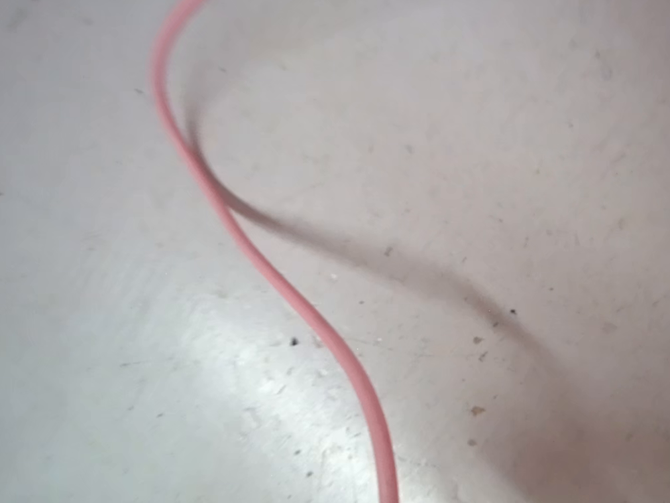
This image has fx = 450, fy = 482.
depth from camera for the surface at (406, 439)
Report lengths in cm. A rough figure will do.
14 cm
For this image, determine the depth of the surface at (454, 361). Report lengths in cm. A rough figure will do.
13 cm
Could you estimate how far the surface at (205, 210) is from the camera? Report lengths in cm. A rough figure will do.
17 cm
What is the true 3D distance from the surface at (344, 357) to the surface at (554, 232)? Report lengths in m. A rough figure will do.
0.07 m
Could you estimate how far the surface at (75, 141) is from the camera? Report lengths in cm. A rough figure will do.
19 cm
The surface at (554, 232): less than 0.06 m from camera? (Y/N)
N
